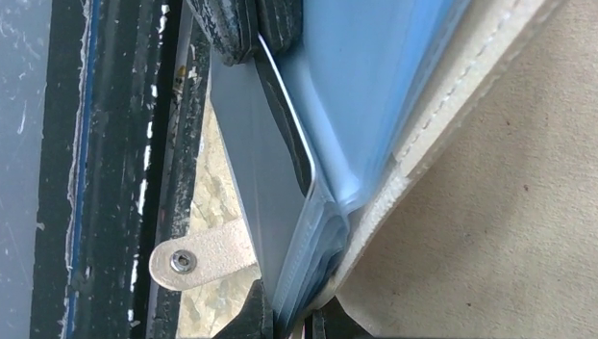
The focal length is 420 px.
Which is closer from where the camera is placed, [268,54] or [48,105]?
[268,54]

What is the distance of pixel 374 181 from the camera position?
0.073m

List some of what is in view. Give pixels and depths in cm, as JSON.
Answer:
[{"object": "black rail", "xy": [116, 155], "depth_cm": 23.7}]

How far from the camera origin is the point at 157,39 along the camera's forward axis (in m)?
0.217

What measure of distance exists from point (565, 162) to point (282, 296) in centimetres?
8.6

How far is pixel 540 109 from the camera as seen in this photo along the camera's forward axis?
0.119 m

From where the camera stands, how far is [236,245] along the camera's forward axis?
0.559 feet

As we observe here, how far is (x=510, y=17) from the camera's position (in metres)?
0.051

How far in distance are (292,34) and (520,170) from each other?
3.07 inches

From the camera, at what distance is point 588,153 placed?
0.367 feet

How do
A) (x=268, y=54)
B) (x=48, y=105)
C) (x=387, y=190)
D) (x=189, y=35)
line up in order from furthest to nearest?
(x=48, y=105) → (x=189, y=35) → (x=268, y=54) → (x=387, y=190)

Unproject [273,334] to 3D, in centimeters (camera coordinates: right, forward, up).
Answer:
(-0.5, 8.6, -3.5)

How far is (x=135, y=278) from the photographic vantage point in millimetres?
231

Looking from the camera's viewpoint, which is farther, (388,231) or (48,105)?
(48,105)

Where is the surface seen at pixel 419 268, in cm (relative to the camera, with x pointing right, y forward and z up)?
(4.1, 13.8, -3.3)

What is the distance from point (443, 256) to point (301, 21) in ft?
0.284

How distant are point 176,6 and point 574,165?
0.626 feet

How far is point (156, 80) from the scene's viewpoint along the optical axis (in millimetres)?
218
